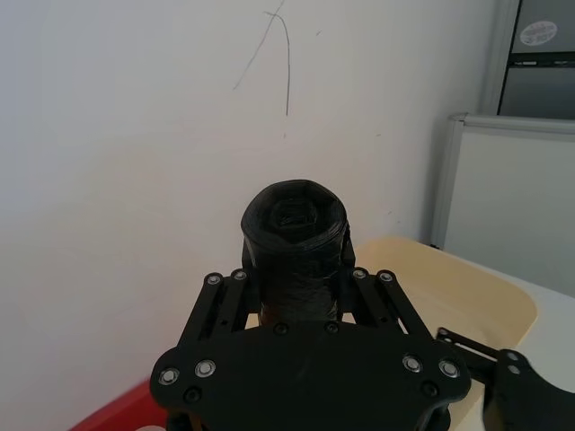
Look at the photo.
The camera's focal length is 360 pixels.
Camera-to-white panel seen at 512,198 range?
Looks like 88.5cm.
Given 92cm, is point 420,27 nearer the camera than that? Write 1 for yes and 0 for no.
1
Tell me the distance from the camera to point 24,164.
25.5cm or so.
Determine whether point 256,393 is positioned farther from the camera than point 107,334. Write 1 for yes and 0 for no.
0
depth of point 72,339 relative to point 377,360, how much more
Roughly 20.9cm farther from the camera.
